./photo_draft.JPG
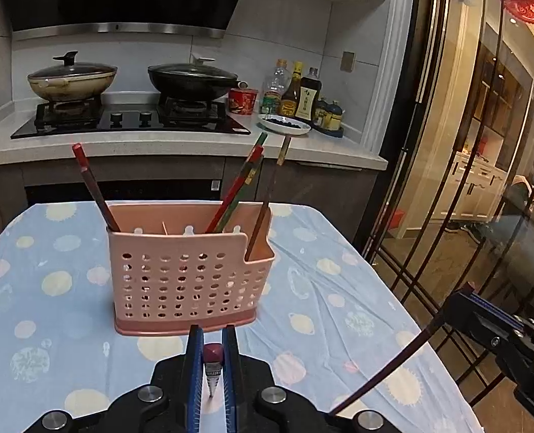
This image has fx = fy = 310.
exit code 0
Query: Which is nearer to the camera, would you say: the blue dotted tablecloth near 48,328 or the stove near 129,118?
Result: The blue dotted tablecloth.
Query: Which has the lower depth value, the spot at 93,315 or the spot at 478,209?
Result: The spot at 93,315.
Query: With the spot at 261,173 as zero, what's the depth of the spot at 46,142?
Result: -0.31 m.
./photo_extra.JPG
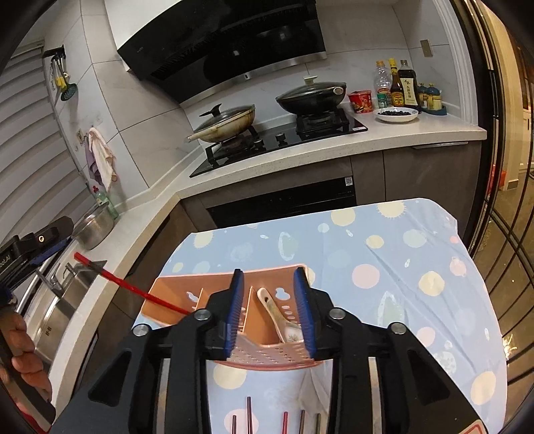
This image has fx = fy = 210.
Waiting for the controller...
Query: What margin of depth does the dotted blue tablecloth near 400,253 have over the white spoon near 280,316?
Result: 0.08 m.
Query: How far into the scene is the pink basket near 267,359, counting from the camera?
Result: 0.20 m.
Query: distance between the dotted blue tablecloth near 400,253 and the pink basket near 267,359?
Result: 0.27 m.
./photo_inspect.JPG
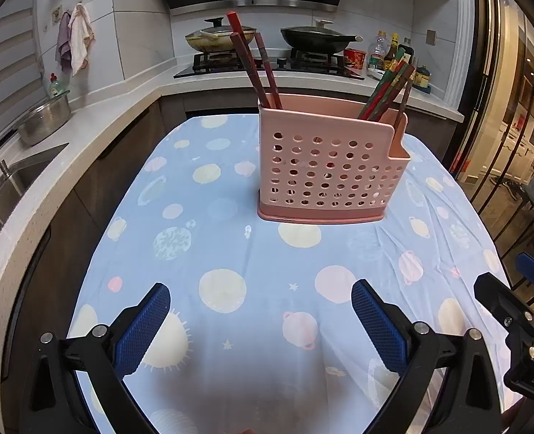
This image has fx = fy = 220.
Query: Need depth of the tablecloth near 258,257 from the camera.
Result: 0.25 m.
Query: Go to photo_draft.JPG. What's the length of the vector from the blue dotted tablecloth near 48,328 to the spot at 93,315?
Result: 0.06 m.
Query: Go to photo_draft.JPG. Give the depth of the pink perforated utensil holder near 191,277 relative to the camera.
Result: 0.31 m.
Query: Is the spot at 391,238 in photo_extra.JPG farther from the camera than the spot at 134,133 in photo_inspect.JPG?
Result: No.
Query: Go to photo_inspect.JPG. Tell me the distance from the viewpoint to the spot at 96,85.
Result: 0.57 m.
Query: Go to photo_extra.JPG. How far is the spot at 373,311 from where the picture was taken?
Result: 0.25 m.
